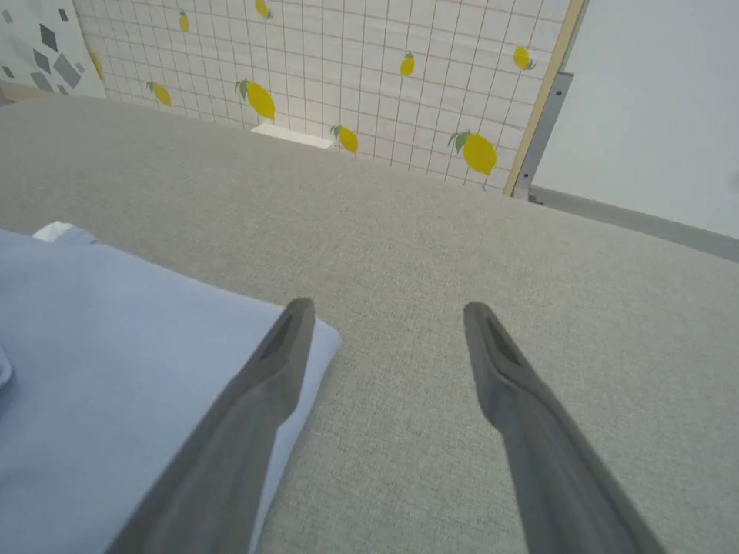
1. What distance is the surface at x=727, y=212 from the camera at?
About 94.0cm.
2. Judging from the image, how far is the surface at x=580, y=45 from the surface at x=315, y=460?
I get 103.0cm.
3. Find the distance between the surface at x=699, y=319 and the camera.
Estimated at 31.1cm.
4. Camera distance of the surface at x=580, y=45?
About 84.4cm.
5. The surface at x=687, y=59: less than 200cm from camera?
Yes.
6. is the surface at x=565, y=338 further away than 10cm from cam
Yes.
